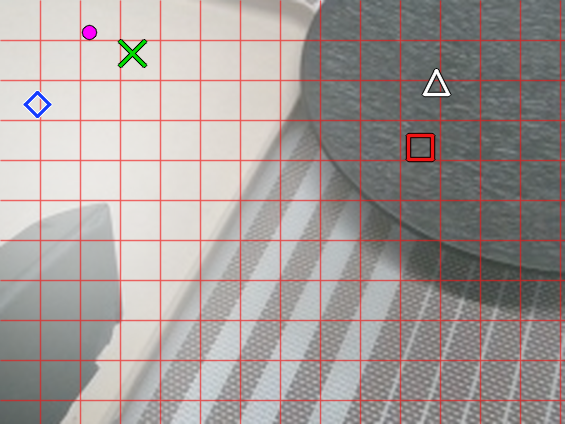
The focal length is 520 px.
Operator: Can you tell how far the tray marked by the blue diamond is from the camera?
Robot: 28.1 centimetres, roughly.
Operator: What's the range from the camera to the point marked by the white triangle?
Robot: Maybe 23.6 centimetres.
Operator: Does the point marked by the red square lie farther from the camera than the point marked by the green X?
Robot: no
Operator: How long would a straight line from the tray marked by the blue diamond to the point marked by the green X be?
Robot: Just about 5.6 centimetres.
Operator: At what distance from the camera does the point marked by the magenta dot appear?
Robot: The depth is 30.5 centimetres.
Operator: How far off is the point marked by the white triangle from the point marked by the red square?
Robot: Around 4.1 centimetres.
